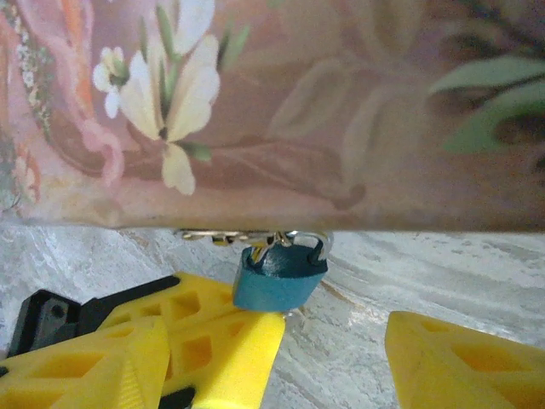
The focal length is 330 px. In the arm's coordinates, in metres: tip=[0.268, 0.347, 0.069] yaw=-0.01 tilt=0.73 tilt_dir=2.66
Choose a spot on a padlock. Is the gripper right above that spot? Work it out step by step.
Padlock: at (279, 285)
Going straight down, the gripper lands at: (355, 279)
Gap right in the image ≈ -0.003 m
Gap up in the image ≈ 0.011 m
Image right, in the arm's axes = (cos(yaw), sin(yaw)) = (cos(-0.01), sin(-0.01)) = (1.000, -0.010)
Image up, in the arm's axes = (-sin(yaw), cos(yaw)) = (0.010, 1.000)
Move = gap right × image right + gap up × image up = -0.003 × (1.000, -0.010) + 0.011 × (0.010, 1.000) = (-0.003, 0.011) m
New position = tip + move = (0.268, 0.347) + (-0.003, 0.011) = (0.265, 0.358) m
Length of the move = √((-0.003)² + 0.011²) = 0.011 m
Lined up (within 0.02 m)? 0.011 < 0.02, so yes
